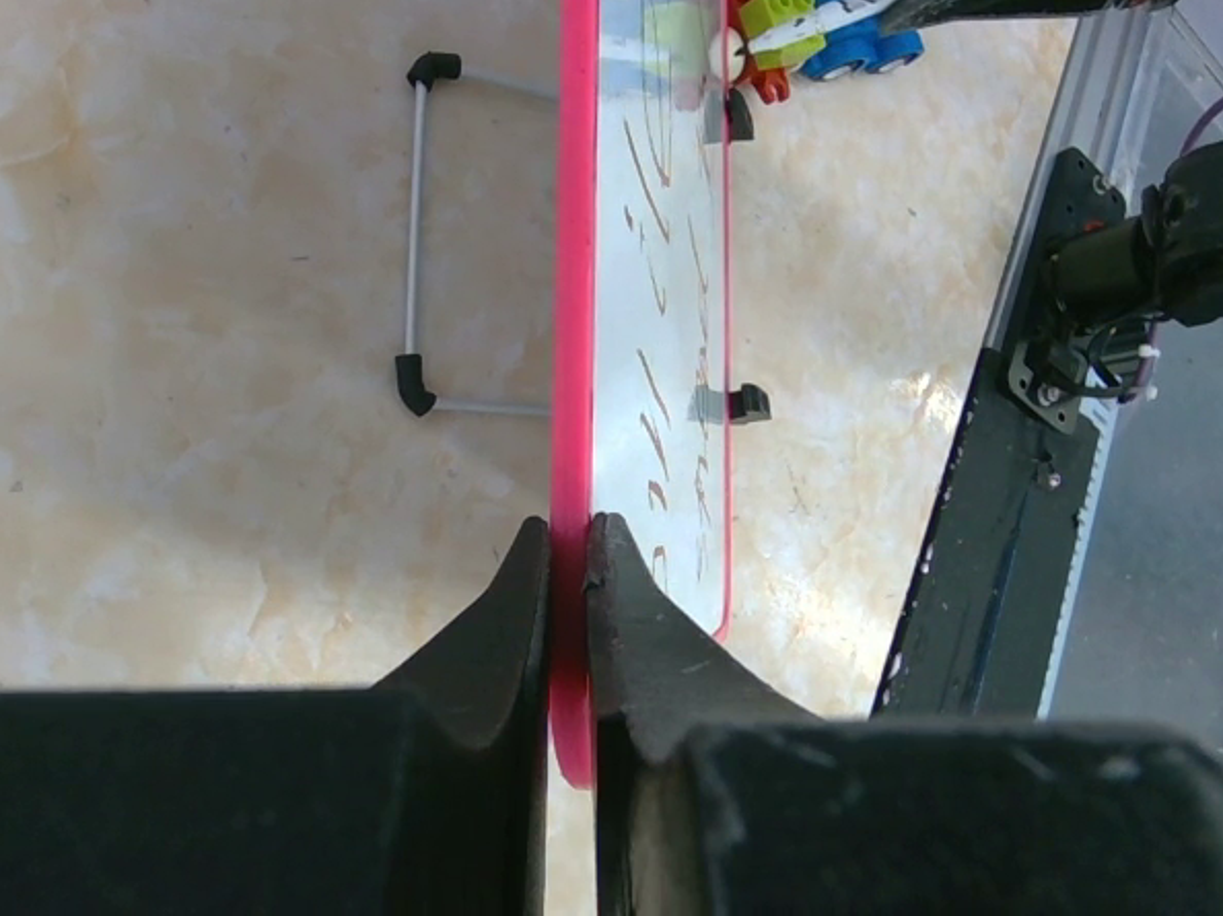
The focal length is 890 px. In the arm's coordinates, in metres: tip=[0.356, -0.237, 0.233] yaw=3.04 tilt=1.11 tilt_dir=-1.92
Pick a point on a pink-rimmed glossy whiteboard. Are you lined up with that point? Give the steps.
Pink-rimmed glossy whiteboard: at (606, 194)
Going straight down, the gripper lands at: (322, 564)
Offset right in the picture ≈ 0.002 m
Offset up in the picture ≈ 0.059 m
Picture right, in the arm's axes = (cos(yaw), sin(yaw)) = (cos(3.04), sin(3.04)) = (-0.995, 0.101)
Picture up, in the arm's axes = (-sin(yaw), cos(yaw)) = (-0.101, -0.995)
Move = offset right × picture right + offset up × picture up = 0.002 × (-0.995, 0.101) + 0.059 × (-0.101, -0.995) = (-0.008, -0.059) m
Target = tip + move = (0.356, -0.237) + (-0.008, -0.059) = (0.348, -0.296) m
Length of the move = √((-0.008)² + (-0.059)²) = 0.060 m
Lined up (within 0.02 m)? 0.060 ≥ 0.02, so no
